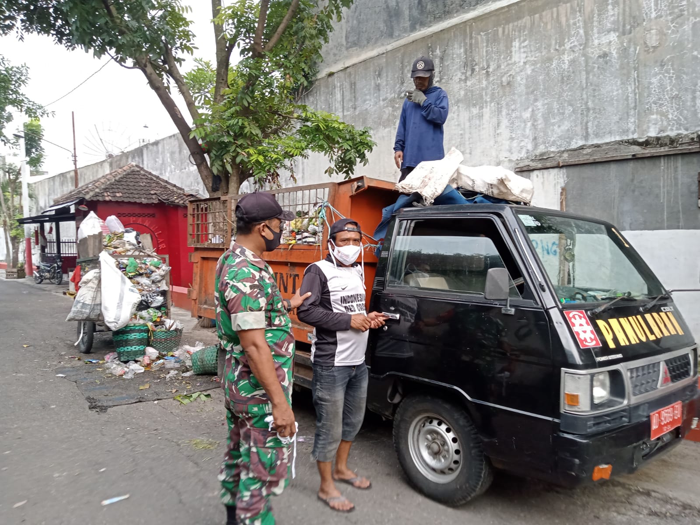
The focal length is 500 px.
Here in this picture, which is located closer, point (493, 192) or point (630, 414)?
point (630, 414)

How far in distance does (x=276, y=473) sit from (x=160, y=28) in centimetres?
736

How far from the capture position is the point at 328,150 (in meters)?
7.75

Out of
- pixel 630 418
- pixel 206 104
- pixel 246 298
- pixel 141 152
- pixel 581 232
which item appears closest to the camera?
pixel 246 298

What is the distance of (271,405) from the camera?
2.33 m

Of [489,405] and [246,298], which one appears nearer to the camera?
[246,298]

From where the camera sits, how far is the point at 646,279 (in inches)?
134

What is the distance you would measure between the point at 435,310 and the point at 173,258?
12.8 metres

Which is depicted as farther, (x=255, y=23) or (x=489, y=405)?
(x=255, y=23)

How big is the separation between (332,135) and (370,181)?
3695mm

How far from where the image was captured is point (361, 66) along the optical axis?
393 inches

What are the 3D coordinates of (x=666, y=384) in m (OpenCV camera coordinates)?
(1.85, 0.71, 2.91)

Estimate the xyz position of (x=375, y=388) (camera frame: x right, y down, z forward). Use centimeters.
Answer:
(18, 88, 349)

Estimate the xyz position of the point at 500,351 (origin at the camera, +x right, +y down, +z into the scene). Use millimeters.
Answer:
(842, 495, 2783)

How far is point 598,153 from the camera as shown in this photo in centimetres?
632

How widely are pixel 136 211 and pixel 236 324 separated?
13554 millimetres

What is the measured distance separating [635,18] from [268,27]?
5.31 metres

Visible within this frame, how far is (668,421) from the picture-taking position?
2.86 metres

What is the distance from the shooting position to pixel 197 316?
640cm

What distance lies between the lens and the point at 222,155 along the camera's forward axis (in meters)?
7.32

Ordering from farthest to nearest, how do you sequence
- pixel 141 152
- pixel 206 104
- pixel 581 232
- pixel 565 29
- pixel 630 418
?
pixel 141 152 → pixel 206 104 → pixel 565 29 → pixel 581 232 → pixel 630 418

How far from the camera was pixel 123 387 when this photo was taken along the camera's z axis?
5770 millimetres

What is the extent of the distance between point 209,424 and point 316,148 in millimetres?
4467
